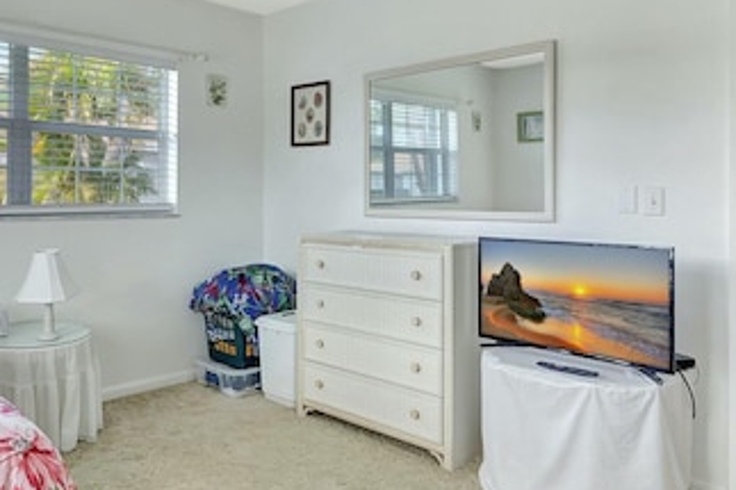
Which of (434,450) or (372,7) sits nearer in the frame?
(434,450)

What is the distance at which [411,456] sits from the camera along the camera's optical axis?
3.02 metres

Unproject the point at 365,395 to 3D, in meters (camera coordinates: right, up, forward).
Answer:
(-0.04, -0.72, 3.19)

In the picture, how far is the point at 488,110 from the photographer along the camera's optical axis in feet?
10.7

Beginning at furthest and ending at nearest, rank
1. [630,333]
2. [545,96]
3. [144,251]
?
[144,251] → [545,96] → [630,333]

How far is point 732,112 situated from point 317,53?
2.24m

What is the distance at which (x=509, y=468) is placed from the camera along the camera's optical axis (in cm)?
261

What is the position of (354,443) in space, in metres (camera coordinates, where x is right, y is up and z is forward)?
(-0.09, -0.93, 3.14)

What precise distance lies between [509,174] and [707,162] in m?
0.79

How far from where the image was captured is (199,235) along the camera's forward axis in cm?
392

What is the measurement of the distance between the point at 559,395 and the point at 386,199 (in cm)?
157

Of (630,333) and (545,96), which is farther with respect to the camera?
(545,96)

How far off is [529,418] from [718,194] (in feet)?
3.68

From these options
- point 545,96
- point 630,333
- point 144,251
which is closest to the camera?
point 630,333

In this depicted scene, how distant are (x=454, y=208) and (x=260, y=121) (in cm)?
159

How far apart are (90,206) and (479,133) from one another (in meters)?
2.12

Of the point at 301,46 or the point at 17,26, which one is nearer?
the point at 17,26

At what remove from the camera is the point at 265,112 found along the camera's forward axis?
14.0 feet

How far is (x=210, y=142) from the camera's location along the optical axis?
13.0 feet

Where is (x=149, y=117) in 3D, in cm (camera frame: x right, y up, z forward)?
(-133, 77, 367)

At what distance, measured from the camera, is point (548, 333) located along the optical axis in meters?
2.74

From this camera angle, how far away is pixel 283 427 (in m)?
3.26

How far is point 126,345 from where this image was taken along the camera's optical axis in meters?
3.58
